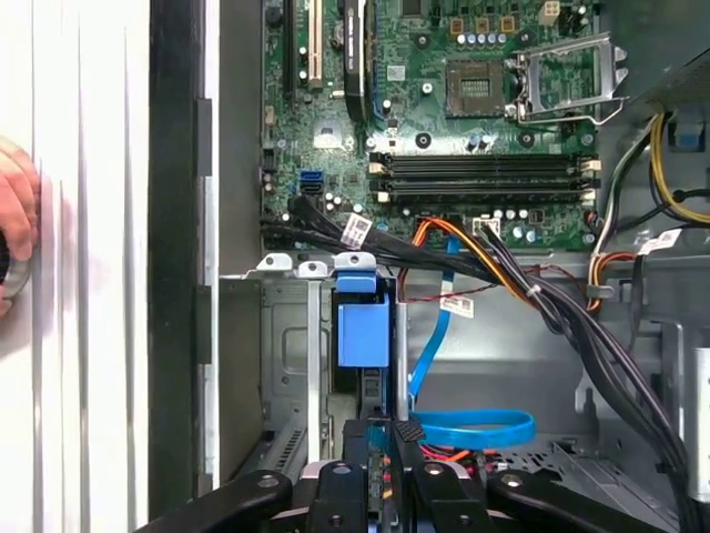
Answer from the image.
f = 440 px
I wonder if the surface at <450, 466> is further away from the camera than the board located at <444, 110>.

No.

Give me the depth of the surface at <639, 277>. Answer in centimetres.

25.2 centimetres.

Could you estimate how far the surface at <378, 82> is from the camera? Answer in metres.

0.328 metres.

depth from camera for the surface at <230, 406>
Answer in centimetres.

25.0 centimetres.

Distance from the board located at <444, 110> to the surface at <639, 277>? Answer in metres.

0.173 metres.

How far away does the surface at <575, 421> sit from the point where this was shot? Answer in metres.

0.331 metres.

